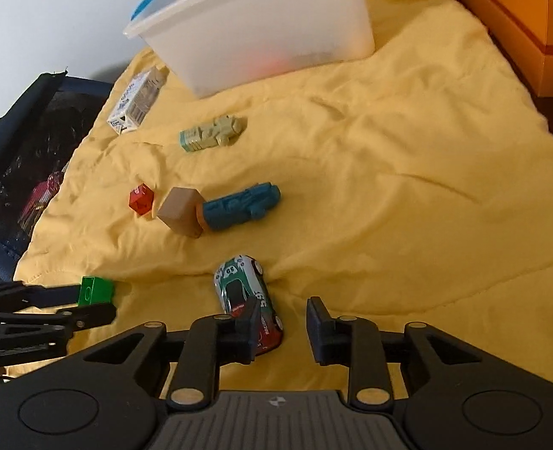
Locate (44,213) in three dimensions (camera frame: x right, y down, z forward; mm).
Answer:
(-355, -20, 388)

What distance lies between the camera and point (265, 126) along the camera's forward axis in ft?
0.921

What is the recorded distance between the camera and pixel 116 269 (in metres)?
0.264

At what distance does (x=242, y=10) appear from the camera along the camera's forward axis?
25.8 centimetres

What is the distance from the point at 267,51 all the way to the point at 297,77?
0.148 feet

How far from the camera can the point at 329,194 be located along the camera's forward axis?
21.3 cm

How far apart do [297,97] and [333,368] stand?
0.770 ft

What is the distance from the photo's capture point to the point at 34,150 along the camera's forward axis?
0.798 metres

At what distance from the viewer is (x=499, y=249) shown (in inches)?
5.60

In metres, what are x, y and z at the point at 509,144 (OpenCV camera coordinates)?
(0.161, -0.057, 0.170)

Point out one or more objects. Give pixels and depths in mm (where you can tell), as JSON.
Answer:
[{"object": "green brick", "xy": [95, 291], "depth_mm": 235}, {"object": "green-and-white toy car", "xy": [246, 293]}, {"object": "clear plastic bin", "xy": [256, 25]}, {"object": "dark bag", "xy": [2, 165]}]

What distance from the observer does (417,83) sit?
23.3cm

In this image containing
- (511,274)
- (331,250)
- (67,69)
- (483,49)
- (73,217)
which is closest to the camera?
(511,274)

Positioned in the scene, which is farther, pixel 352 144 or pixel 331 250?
pixel 352 144

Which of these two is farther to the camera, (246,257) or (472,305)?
(246,257)

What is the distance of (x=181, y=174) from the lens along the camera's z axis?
11.94 inches

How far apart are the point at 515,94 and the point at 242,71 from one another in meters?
0.287

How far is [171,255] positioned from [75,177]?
0.286 meters
